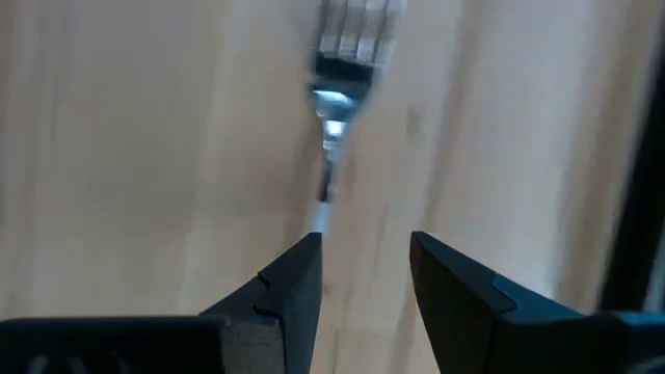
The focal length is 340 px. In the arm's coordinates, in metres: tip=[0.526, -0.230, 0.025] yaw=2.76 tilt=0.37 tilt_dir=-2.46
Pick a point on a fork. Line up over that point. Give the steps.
Fork: at (356, 22)
Going straight down, the gripper lands at: (357, 235)
Error right in the picture: about -0.001 m
Error up in the picture: about 0.078 m
Picture right, in the arm's axes = (cos(yaw), sin(yaw)) = (cos(2.76), sin(2.76)) = (-0.928, 0.372)
Picture up, in the arm's axes = (-sin(yaw), cos(yaw)) = (-0.372, -0.928)
Move = error right * picture right + error up * picture up = -0.001 * (-0.928, 0.372) + 0.078 * (-0.372, -0.928) = (-0.028, -0.073) m
Goal = tip + move = (0.526, -0.230) + (-0.028, -0.073) = (0.498, -0.303) m
Length of the move = sqrt((-0.028)^2 + (-0.073)^2) = 0.078 m
Lined up to begin with (within 0.02 m)? 0.078 >= 0.02, so no
